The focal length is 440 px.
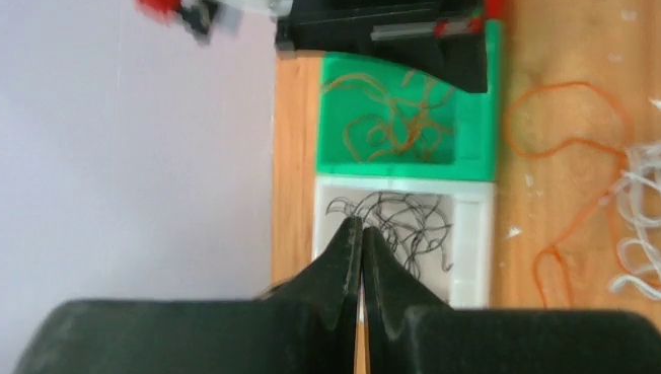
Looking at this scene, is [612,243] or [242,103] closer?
[612,243]

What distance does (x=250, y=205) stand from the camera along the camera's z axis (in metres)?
0.73

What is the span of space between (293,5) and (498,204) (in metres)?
0.23

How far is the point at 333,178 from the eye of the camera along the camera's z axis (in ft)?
1.36

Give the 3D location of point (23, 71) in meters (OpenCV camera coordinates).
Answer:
(-0.392, -0.149, 0.584)

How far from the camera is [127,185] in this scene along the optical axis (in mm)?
641

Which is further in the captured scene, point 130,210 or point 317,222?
point 130,210

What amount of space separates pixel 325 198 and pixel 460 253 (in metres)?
0.16

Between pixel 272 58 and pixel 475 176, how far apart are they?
0.53 metres

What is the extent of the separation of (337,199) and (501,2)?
232 mm

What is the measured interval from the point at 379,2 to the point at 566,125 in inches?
7.09

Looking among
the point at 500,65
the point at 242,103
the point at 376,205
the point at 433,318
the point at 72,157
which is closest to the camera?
the point at 433,318

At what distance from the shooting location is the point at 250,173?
0.73m

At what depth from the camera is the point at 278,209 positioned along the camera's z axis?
719 millimetres

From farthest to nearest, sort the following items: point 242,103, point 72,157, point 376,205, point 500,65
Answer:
point 242,103 > point 72,157 > point 376,205 > point 500,65

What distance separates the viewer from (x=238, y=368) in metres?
0.03

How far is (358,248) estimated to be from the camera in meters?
0.12

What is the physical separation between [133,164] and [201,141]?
10.2cm

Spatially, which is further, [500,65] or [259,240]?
[259,240]

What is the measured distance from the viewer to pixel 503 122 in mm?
341

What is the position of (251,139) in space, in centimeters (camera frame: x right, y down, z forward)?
(-12.8, -7.9, 73.2)

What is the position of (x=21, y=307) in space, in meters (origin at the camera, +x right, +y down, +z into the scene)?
(-0.388, 0.152, 0.581)

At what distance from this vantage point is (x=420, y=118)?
1.377 feet
